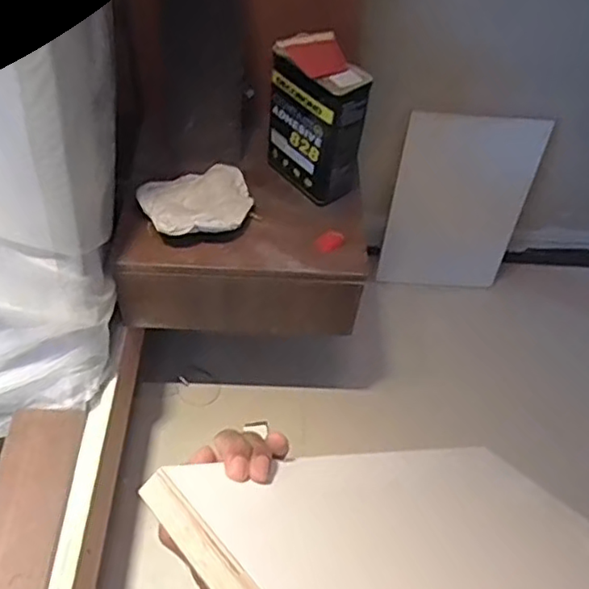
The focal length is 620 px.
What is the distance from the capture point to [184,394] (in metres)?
1.444

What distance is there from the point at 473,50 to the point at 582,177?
412 mm

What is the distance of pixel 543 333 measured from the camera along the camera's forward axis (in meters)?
1.722

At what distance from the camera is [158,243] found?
104.4 cm

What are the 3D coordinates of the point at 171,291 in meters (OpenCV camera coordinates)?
(-0.215, -0.005, 1.092)

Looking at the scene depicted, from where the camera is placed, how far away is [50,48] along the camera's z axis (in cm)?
74.9

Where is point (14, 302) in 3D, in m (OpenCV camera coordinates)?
(-0.411, 0.012, 0.916)

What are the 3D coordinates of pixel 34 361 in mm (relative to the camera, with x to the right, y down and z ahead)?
(-425, 110, 1020)

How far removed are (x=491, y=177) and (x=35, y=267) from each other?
1080mm

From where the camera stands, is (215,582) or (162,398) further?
(162,398)

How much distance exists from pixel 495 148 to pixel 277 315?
690 millimetres

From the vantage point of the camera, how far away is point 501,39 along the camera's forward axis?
1.271 m

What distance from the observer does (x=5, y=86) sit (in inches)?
29.34

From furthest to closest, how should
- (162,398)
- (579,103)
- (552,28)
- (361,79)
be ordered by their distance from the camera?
1. (162,398)
2. (579,103)
3. (552,28)
4. (361,79)

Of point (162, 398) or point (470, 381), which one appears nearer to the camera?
point (162, 398)

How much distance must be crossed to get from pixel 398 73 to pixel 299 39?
483mm

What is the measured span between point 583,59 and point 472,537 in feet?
3.063

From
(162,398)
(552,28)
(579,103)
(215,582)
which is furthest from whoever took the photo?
(162,398)

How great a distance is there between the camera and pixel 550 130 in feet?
4.527

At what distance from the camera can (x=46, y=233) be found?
2.847 ft

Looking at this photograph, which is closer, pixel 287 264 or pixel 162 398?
pixel 287 264

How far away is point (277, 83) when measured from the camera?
1.060 m

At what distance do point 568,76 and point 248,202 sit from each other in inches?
27.35
